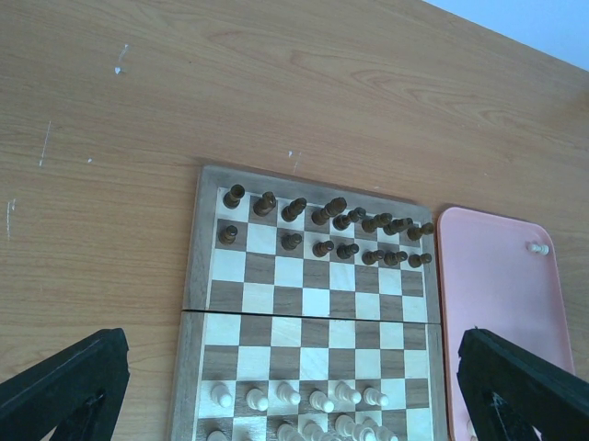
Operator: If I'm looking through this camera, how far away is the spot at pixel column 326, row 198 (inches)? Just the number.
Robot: 15.9
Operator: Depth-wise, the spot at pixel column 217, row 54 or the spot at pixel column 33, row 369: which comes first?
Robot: spot at pixel column 33, row 369
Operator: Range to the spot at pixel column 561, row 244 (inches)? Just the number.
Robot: 22.6
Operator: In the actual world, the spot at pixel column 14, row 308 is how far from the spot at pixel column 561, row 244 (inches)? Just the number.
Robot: 28.4
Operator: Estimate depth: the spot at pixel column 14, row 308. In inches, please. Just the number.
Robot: 11.6
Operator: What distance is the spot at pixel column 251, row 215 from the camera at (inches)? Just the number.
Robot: 14.4
